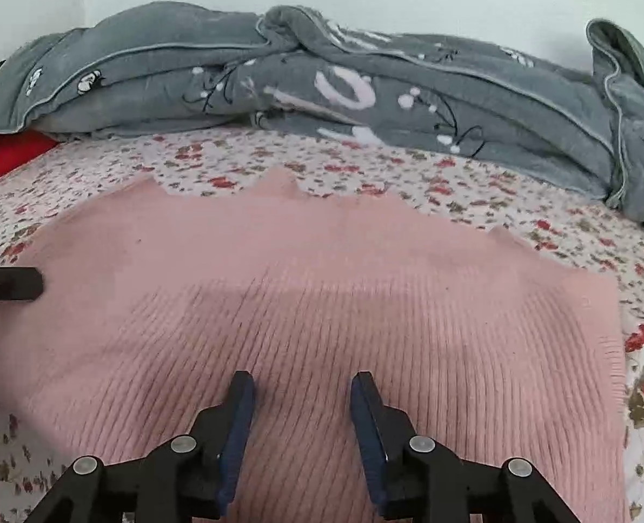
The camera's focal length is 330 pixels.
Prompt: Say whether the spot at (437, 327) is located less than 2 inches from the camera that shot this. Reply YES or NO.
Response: NO.

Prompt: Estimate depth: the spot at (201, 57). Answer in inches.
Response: About 18.9 inches.

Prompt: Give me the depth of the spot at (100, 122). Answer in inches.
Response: Around 22.0 inches.

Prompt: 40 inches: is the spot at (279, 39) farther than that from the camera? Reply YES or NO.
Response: NO.

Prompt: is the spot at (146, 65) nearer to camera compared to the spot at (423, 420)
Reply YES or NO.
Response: NO.

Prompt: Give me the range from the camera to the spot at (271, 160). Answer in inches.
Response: Depth: 16.3 inches.

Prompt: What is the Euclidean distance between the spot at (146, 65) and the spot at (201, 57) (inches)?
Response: Roughly 4.2 inches.

